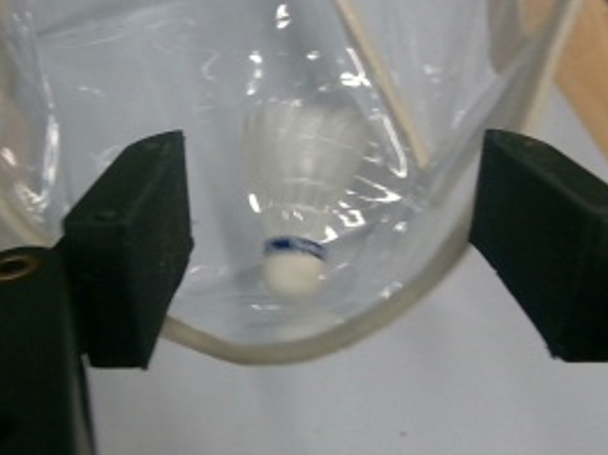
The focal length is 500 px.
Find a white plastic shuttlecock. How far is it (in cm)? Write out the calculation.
Pixel: (304, 137)
Opposite edges: (290, 297), (309, 106)
Size in the image = √((309 - 290)² + (297 - 106)²) = 192 px
Physical size ≈ 12.7 cm
Distance = focal length · physical size / size in the image = 500 · 12.7 / 192 = 33.1 cm
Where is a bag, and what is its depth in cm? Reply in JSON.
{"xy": [324, 33], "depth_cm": 36.4}
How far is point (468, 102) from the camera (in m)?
0.349
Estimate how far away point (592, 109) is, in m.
0.377
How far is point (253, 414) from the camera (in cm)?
27.6
